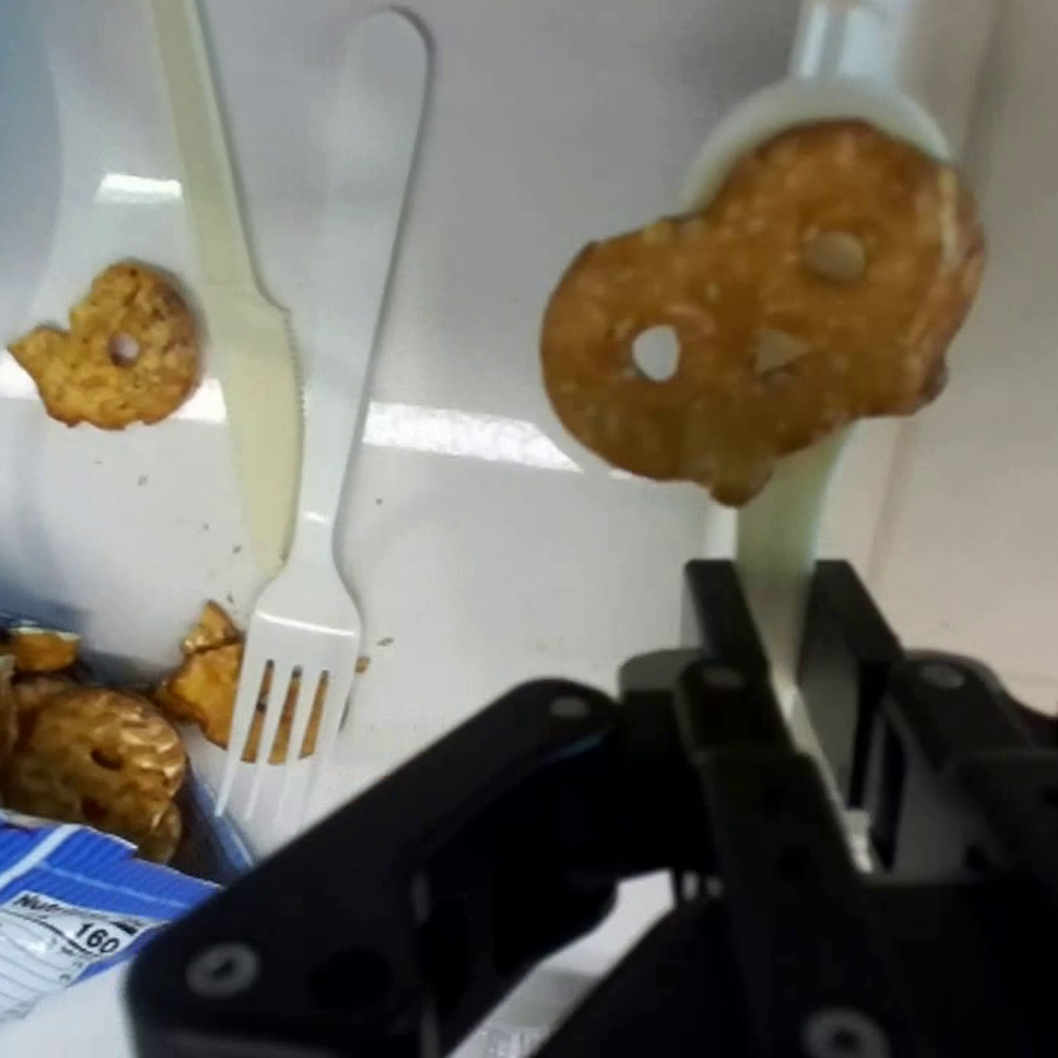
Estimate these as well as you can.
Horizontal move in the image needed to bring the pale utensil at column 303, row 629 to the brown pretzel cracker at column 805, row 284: right.
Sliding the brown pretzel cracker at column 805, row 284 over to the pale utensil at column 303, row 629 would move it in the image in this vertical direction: down.
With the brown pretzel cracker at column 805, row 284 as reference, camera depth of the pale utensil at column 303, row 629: farther.
